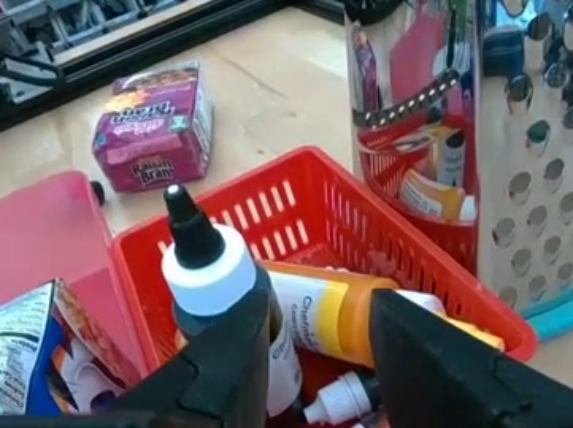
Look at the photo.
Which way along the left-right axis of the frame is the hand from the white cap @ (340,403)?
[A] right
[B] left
B

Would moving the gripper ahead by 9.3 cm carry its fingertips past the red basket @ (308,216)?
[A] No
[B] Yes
A

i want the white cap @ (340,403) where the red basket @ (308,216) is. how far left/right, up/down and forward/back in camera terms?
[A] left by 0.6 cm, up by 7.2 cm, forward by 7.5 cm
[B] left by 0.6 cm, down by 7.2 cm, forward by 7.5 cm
A

